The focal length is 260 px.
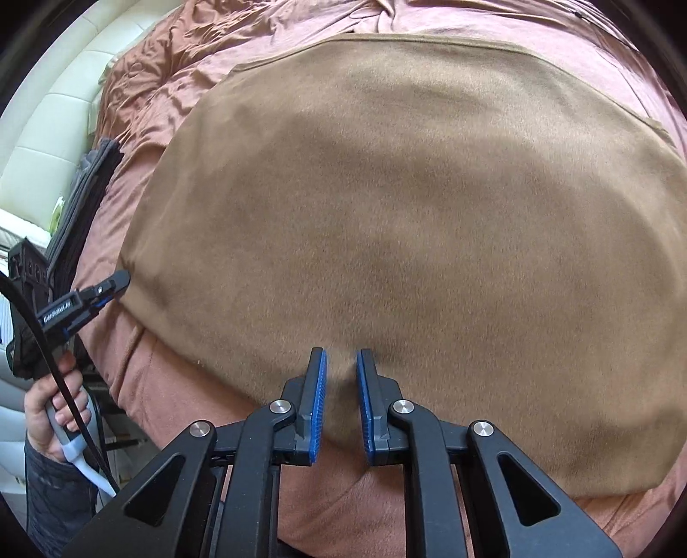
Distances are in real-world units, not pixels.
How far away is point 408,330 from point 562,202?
9.7 cm

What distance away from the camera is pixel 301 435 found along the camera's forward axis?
72 millimetres

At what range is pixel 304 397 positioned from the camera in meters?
0.086

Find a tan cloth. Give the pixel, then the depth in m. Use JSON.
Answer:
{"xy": [429, 206], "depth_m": 0.113}

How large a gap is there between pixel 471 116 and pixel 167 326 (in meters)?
0.224

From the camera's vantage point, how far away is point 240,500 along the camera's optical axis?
0.147ft

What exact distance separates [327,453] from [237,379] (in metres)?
0.060

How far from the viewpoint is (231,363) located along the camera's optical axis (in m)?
0.135

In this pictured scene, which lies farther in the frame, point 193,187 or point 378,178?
point 193,187

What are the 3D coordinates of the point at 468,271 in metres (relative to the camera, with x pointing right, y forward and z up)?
(0.052, 0.104, 0.008)

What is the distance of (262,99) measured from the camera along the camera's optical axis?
16.3 cm

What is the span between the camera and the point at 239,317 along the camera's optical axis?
137 millimetres

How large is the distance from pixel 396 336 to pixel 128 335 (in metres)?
0.216

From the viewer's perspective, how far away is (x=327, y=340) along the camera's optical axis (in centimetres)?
11.9

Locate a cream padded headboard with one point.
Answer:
(51, 128)

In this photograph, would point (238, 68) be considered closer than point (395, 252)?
No

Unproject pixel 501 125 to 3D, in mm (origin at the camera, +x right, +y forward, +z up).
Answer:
(84, 107, 87)

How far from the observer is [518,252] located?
0.323 feet

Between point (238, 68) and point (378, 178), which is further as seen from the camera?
point (238, 68)
